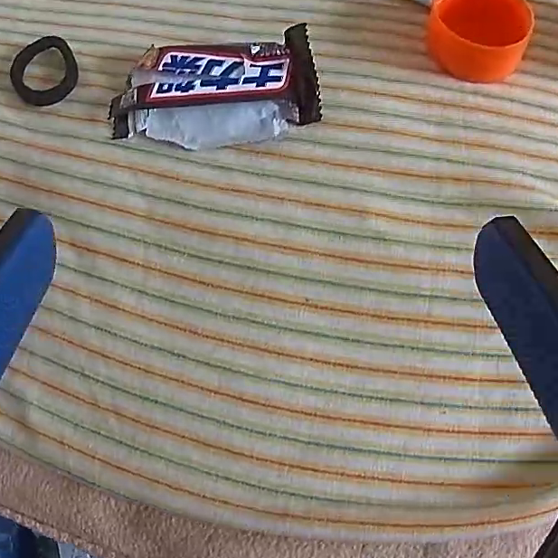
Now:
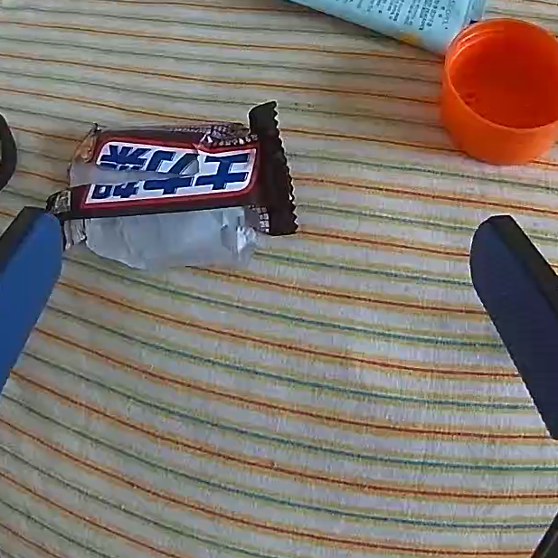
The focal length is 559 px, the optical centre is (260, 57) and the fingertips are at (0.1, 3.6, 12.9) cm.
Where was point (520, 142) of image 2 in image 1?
[489, 61]
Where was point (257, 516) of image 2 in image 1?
[295, 348]
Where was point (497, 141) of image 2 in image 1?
[472, 60]
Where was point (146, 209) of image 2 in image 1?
[201, 102]
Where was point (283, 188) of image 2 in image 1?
[311, 89]
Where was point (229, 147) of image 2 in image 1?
[268, 57]
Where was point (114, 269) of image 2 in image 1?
[170, 152]
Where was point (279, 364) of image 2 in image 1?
[310, 218]
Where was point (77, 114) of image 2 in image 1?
[132, 42]
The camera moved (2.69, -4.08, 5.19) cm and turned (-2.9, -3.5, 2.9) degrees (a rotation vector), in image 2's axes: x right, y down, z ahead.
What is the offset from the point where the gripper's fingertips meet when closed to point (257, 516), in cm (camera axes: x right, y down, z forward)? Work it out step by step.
Same point in image 1: (295, 348)
Lens distortion: too large to triangulate
Estimated depth: about 11.4 cm
Right of the camera: about -0.1 cm
Down from the camera: about 12.5 cm
Offset = (right, down, depth) - fingertips = (-0.1, 12.5, 11.4) - (0.1, 3.6, 12.9) = (-0.2, 8.9, -1.5) cm
Is that point where the fingertips would close? no
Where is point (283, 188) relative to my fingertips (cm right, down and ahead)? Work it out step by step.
Same point in image 1: (311, 89)
Lens distortion: small
Without the rotation = (311, 89) rotated by (2.9, 3.5, -2.9) degrees = (346, 57)
Shift in y = 57 - 188 = -131 px
Pixels from centre = 57 - 57 = 0 px
Depth = (focal length * move down - pixels from centre * move ahead) / shift = (559 * (-4.08) - 0 * 5.19) / (-131) = (-2280.72 - 0) / (-131) = -2280.72 / (-131) = 17.4 cm
Right of the camera = (x - centre x) * depth / focal length = (283 - 260) * 17.4 / 559 = 0.7 cm
Down from the camera = (y - centre y) * depth / focal length = (188 - 57) * 17.4 / 559 = 4.1 cm
Offset = (right, down, depth) - fingertips = (0.7, 4.1, 17.4) - (0.1, 3.6, 12.9) = (0.6, 0.5, 4.5) cm
Is that point where the fingertips would close? no
